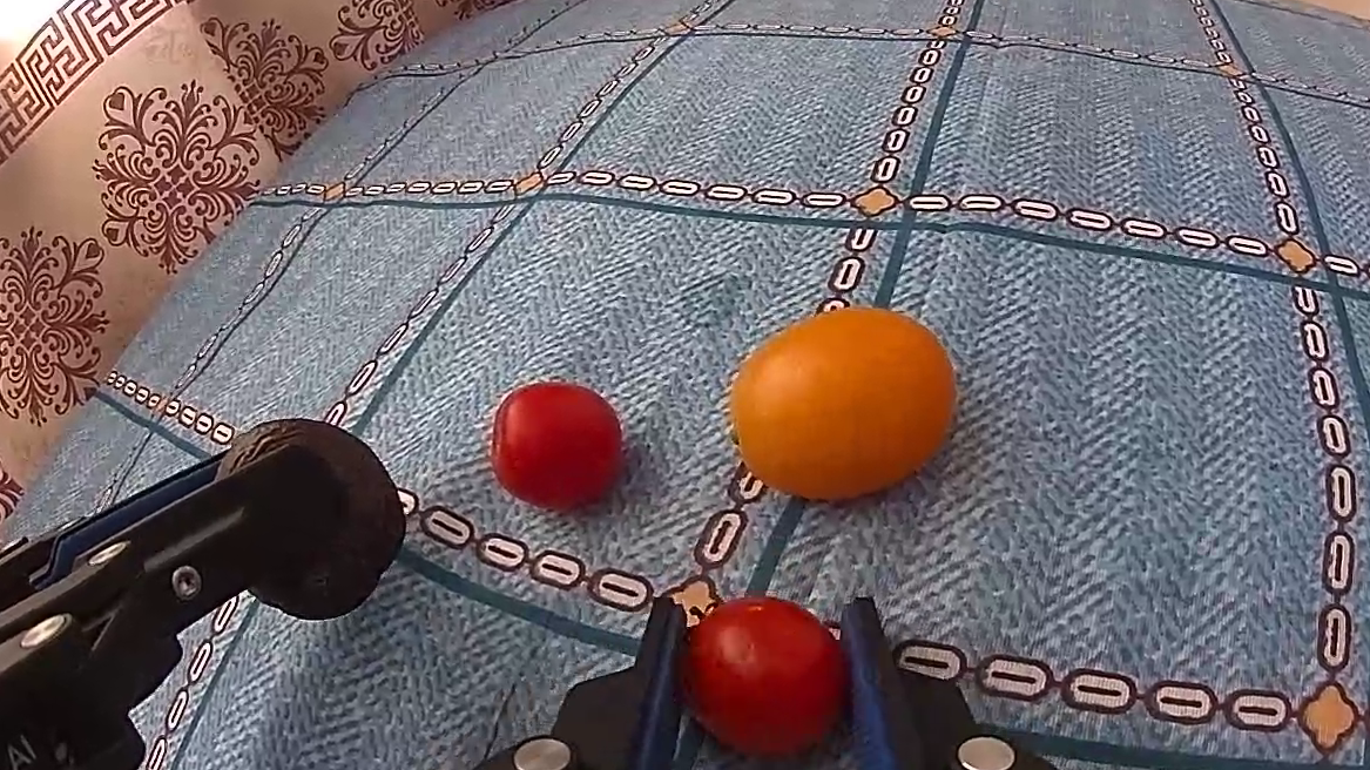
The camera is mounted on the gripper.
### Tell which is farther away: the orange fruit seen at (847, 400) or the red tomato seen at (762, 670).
It would be the orange fruit.

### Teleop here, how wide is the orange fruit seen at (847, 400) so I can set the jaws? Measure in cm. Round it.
Around 4 cm across.

